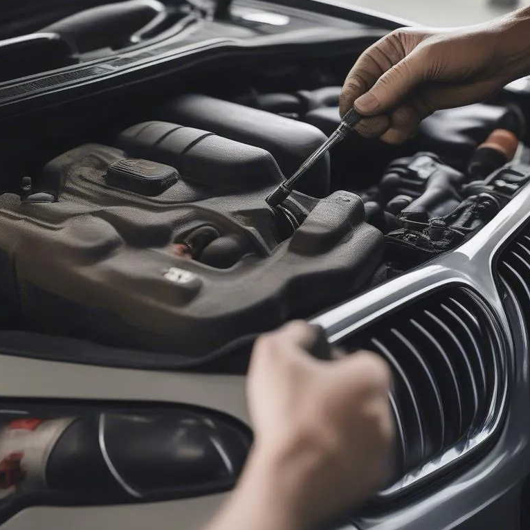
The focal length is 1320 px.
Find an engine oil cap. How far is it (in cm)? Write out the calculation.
Pixel: (141, 176)
Opposite edges: (106, 173), (178, 178)
Apparent span = sqrt((178 - 106)^2 + (178 - 173)^2) = 72 px
Actual span: about 8.6 cm
Depth = focal length * actual span / apparent span = 1320 * 8.6 / 72 = 157.7 cm
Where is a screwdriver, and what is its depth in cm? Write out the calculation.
Pixel: (314, 158)
Opposite edges: (268, 205), (358, 112)
Apparent span = sqrt((358 - 268)^2 + (205 - 112)^2) = 129 px
Actual span: about 16.0 cm
Depth = focal length * actual span / apparent span = 1320 * 16.0 / 129 = 163.7 cm
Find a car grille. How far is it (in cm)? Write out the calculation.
Pixel: (439, 379)
Opposite edges: (436, 472), (444, 288)
Apparent span = sqrt((444 - 436)^2 + (472 - 288)^2) = 184 px
Actual span: about 20.1 cm
Depth = focal length * actual span / apparent span = 1320 * 20.1 / 184 = 144.2 cm
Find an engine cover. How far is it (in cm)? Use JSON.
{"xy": [167, 243], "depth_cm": 148.9}
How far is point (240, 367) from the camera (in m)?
1.345
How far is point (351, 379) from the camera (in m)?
1.210
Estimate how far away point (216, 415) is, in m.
1.310
